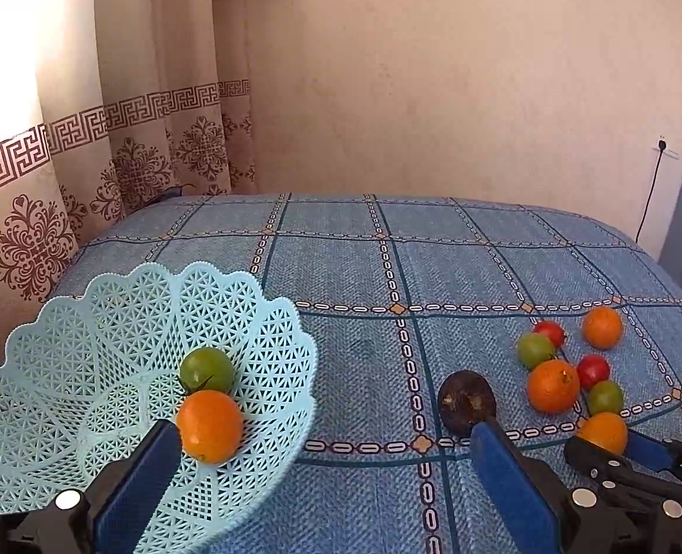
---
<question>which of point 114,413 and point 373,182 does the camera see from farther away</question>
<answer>Point 373,182 is farther.</answer>
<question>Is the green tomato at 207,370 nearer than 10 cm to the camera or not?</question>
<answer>No.</answer>
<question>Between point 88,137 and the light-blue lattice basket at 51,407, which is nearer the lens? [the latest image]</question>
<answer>I'd say the light-blue lattice basket at 51,407.</answer>
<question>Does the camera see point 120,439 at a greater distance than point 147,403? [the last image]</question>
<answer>No.</answer>
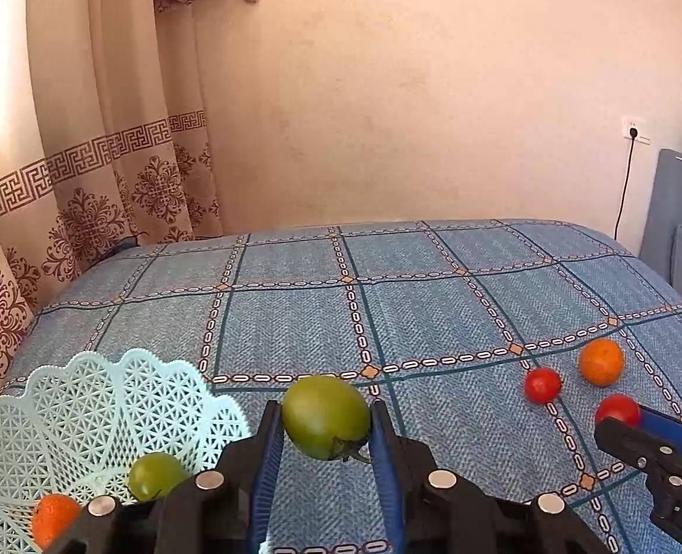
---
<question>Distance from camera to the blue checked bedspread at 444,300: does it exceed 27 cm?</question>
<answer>Yes.</answer>
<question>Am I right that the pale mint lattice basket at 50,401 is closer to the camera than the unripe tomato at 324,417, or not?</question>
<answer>No.</answer>
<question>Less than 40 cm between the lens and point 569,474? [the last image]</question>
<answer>Yes.</answer>
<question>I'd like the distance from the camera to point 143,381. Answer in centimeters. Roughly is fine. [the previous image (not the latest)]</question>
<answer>I'd estimate 21 cm.</answer>
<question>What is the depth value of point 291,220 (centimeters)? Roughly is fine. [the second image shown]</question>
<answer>Estimated at 112 cm.</answer>
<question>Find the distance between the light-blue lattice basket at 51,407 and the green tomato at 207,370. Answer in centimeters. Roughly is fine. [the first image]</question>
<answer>It's about 12 cm.</answer>
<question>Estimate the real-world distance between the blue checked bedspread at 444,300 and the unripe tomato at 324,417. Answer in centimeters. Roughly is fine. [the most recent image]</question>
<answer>The distance is about 25 cm.</answer>
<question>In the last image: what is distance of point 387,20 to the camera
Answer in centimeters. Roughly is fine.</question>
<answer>About 85 cm.</answer>
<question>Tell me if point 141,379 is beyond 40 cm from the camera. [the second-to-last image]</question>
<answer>No.</answer>
